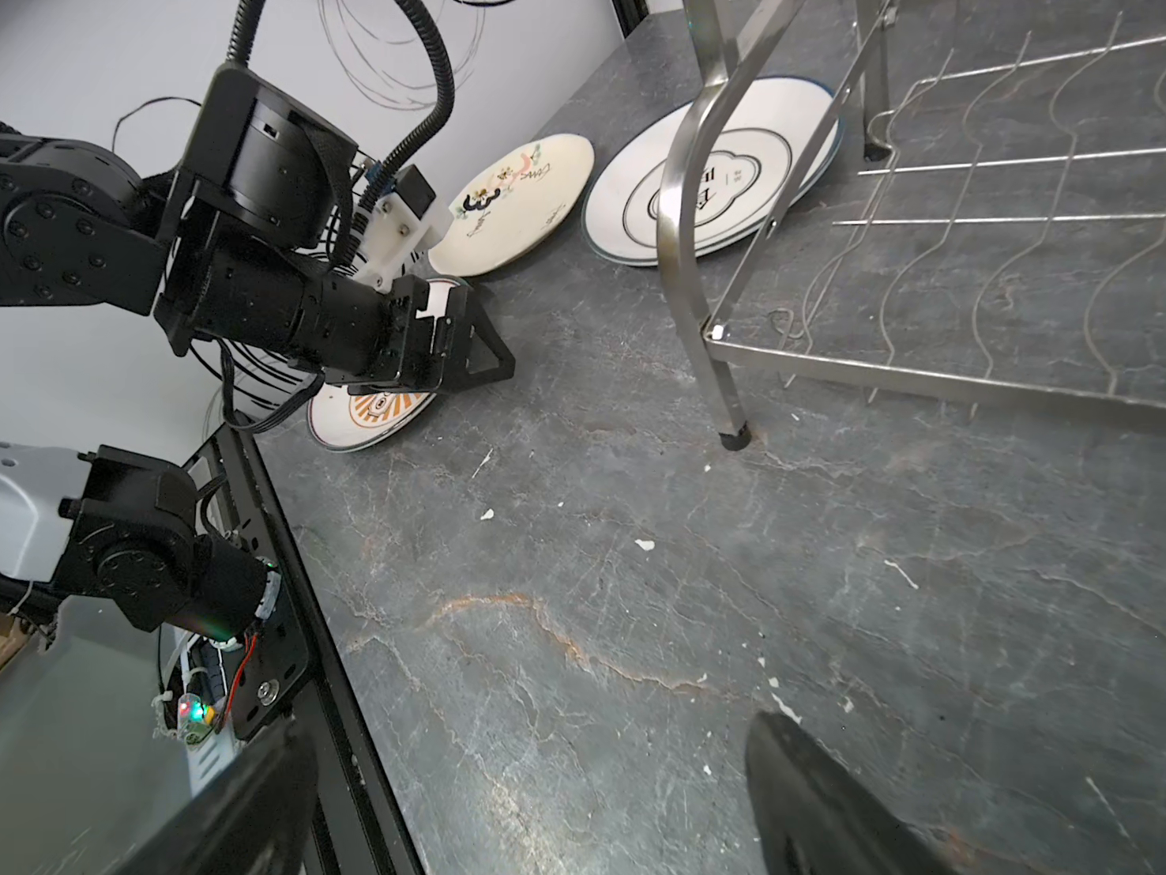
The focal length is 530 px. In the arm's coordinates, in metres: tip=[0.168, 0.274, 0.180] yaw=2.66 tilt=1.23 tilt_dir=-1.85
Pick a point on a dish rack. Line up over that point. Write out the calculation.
Dish rack: pixel (674, 190)
Where the gripper would land: (741, 840)
Offset right in the image ≈ 0.056 m (as if seen from straight overhead; perspective puts the point's pixel left of the landing spot)
Offset up in the image ≈ 0.186 m
Image right, in the arm's axes = (cos(yaw), sin(yaw)) = (cos(2.66), sin(2.66)) = (-0.886, 0.463)
Image up, in the arm's axes = (-sin(yaw), cos(yaw)) = (-0.463, -0.886)
Move = offset right · image right + offset up · image up = 0.056 · (-0.886, 0.463) + 0.186 · (-0.463, -0.886) = (-0.136, -0.139) m
Goal = tip + move = (0.168, 0.274) + (-0.136, -0.139) = (0.032, 0.135) m
Length of the move = √((-0.136)² + (-0.139)²) = 0.194 m
Lined up before the move (within 0.02 m)? 0.194 ≥ 0.02, so no
